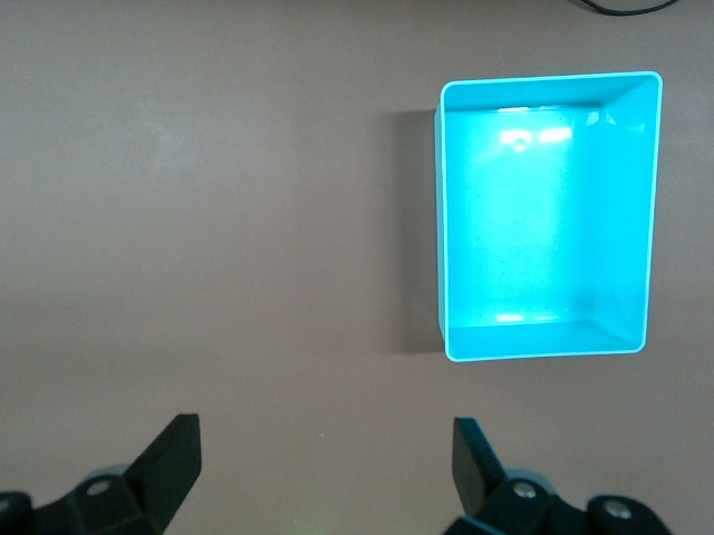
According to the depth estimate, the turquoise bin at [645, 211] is 49.6 cm from the camera.
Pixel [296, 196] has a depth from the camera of 58.9 cm.
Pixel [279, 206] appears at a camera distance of 59.1 cm.
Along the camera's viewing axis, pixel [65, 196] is 58.9 cm out.
